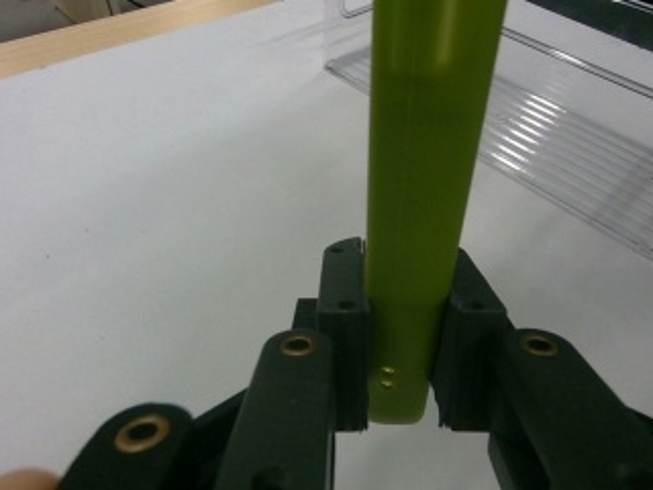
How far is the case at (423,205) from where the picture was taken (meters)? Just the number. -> 0.069
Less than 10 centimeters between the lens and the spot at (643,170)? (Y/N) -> N
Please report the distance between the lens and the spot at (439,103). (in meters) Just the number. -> 0.059
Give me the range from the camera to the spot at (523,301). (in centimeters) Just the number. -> 20.2
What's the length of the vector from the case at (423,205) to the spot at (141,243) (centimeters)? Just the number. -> 17.7
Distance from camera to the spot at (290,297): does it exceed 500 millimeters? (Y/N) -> N
